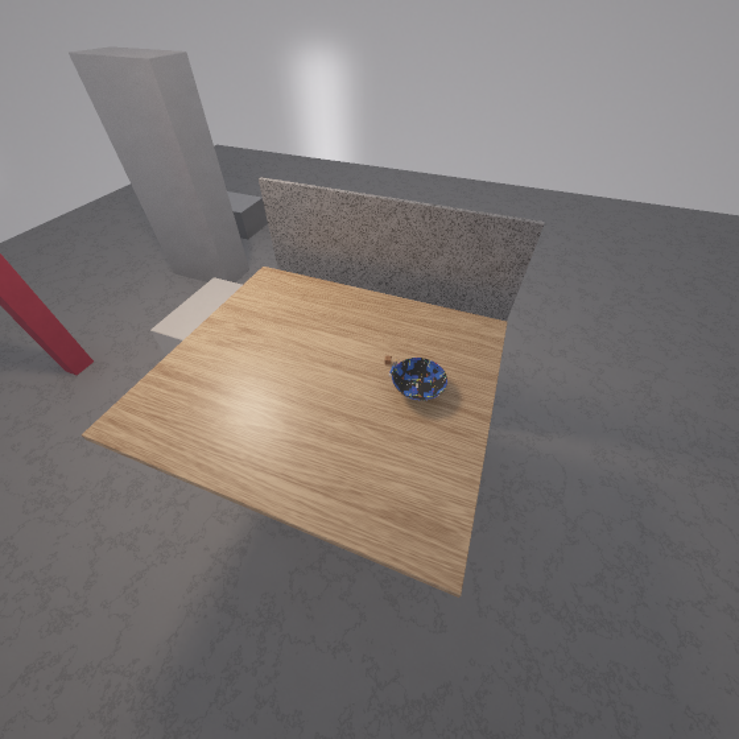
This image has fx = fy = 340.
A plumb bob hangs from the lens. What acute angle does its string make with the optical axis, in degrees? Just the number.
42
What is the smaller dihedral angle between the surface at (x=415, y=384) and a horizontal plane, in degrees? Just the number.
0
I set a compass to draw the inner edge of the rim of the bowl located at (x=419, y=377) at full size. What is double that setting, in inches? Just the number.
6.8
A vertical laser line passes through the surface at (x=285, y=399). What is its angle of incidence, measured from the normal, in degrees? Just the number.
0
